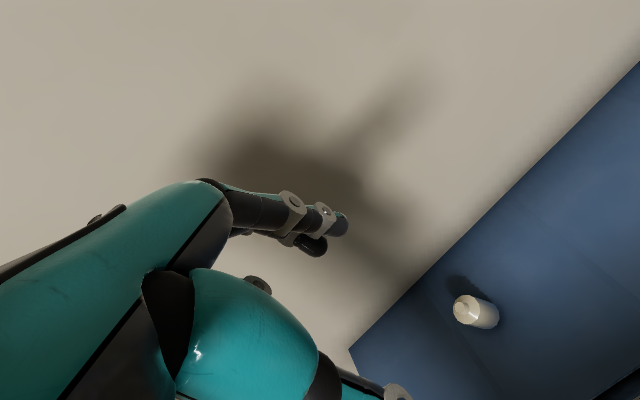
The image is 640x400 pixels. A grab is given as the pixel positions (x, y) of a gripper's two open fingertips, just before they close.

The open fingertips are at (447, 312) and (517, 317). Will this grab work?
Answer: Yes

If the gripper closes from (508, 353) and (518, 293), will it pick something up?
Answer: No

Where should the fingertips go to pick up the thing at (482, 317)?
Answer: [[474, 341], [485, 286]]

